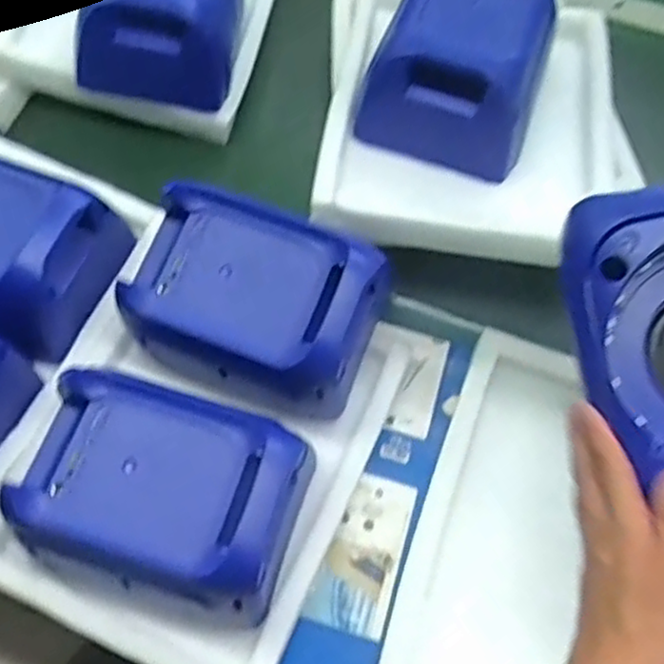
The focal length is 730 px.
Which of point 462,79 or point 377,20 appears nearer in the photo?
point 462,79

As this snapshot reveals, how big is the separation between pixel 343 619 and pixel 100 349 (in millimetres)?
337

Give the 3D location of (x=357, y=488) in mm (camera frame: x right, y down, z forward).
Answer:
(24, 148, 704)

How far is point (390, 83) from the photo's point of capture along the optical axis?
68.0cm

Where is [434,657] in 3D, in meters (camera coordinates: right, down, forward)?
(0.084, 0.265, 0.611)

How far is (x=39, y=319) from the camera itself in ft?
2.209

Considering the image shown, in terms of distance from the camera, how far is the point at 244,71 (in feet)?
2.913

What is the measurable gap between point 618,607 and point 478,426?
317mm

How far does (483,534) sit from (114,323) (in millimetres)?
402

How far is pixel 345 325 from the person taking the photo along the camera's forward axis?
612 millimetres

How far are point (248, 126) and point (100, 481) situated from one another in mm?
473

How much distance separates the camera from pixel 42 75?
84.5 centimetres

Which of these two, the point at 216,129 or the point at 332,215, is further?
the point at 216,129

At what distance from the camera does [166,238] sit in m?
0.677

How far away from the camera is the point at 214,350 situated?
64.7cm

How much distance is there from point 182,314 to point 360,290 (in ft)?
0.513

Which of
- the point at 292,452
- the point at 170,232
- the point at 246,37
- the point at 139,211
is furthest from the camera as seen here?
the point at 246,37

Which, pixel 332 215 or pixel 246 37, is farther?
pixel 246 37

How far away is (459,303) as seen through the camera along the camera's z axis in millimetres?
890

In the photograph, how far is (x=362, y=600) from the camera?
0.669 metres

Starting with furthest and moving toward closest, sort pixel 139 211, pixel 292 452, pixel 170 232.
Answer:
pixel 139 211 > pixel 170 232 > pixel 292 452

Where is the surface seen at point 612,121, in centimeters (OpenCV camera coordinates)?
(30.1, -22.6, 77.2)
